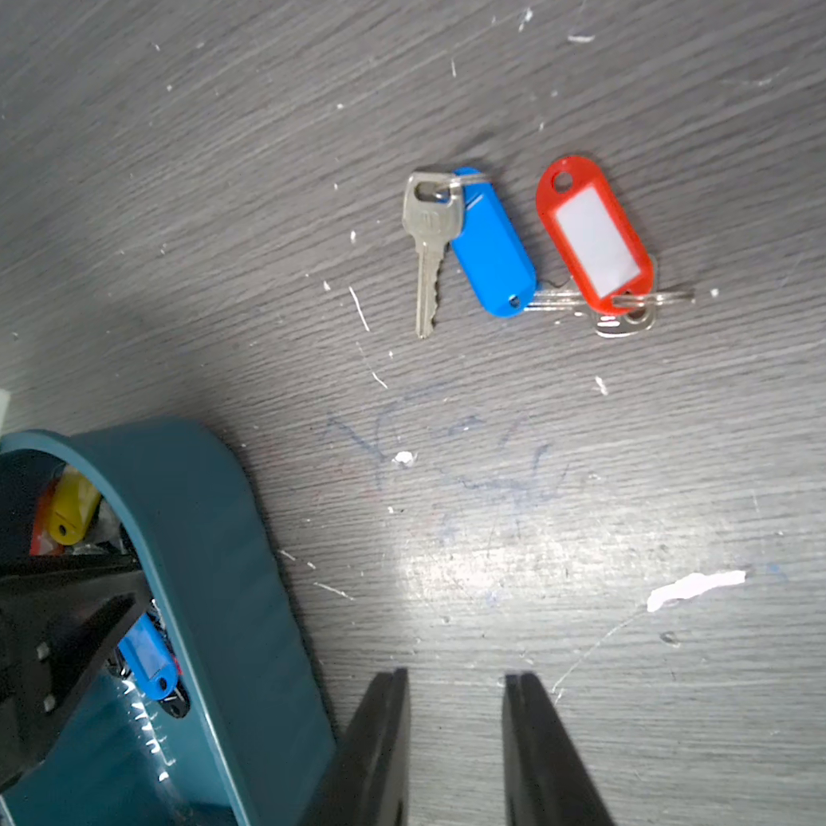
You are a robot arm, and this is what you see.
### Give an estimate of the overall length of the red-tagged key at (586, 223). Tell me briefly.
45 millimetres or so.

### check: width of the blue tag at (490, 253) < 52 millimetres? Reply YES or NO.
YES

